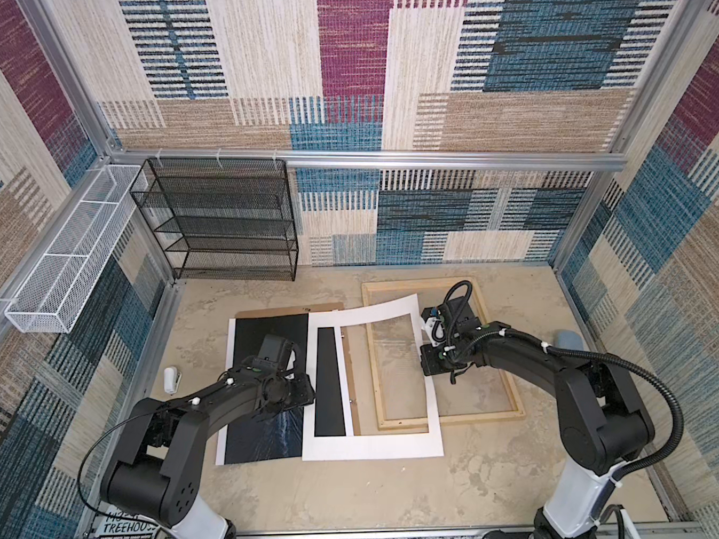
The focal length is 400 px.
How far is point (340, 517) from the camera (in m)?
0.800
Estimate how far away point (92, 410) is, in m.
0.891
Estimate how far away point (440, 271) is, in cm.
125.6
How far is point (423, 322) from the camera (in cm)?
91.9
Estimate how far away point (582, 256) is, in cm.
115.7
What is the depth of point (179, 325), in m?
1.111
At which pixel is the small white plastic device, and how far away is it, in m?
(172, 378), 0.964 m
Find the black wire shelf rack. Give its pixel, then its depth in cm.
(213, 219), 112.9 cm
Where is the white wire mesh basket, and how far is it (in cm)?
(51, 299), 71.4 cm
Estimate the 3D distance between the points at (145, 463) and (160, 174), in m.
0.735
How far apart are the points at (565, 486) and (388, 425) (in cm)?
38.1
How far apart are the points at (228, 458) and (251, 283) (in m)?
0.522
